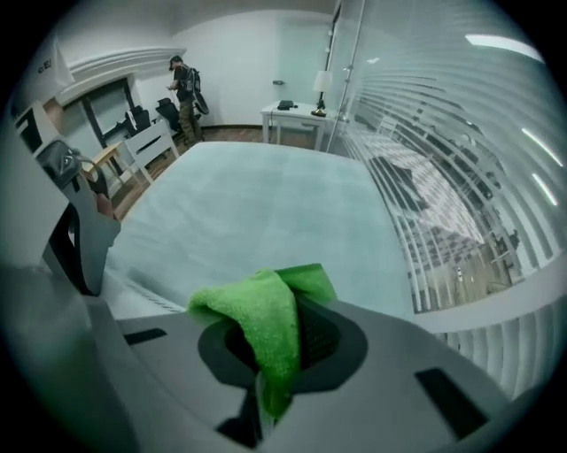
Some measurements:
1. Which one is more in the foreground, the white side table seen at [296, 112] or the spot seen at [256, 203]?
spot seen at [256, 203]
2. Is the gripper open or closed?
The gripper appears to be closed on something.
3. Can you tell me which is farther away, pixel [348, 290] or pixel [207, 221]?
pixel [207, 221]
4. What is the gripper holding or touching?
The gripper is holding a bright green cloth.
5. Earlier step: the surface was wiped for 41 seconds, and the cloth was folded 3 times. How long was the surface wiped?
The surface was wiped for 41 seconds.
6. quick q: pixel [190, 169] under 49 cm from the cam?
Yes
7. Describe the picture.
A fisheye view shows a gripper with a green cloth in front of a large pale surface, with a person standing in the back of a white room near a table with a lamp, and a glass partition with blinds on the right.
